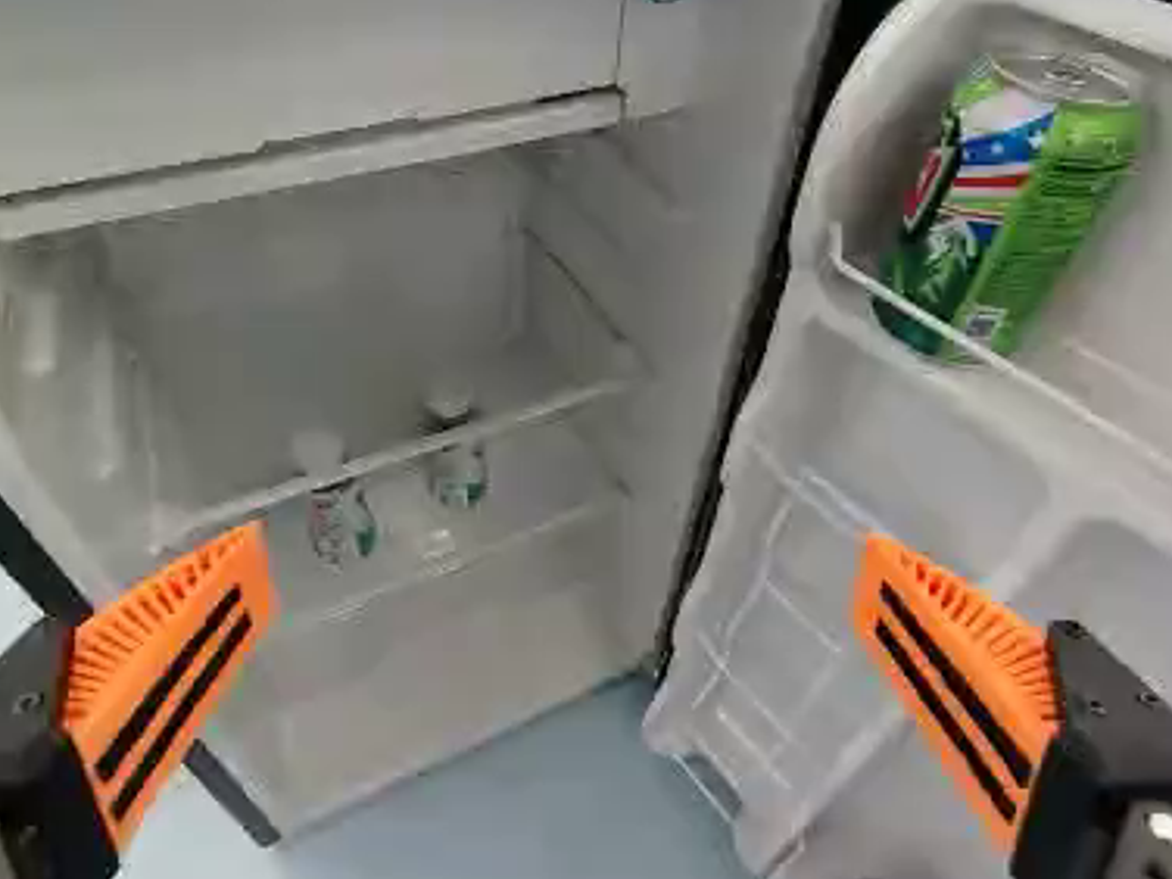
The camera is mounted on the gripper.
To fit around the green can seen at (1030, 157), the fingers should spread 61 mm.
The straight-line distance between the green can seen at (1030, 157) and the shelf lip seen at (413, 141) is 300 mm.
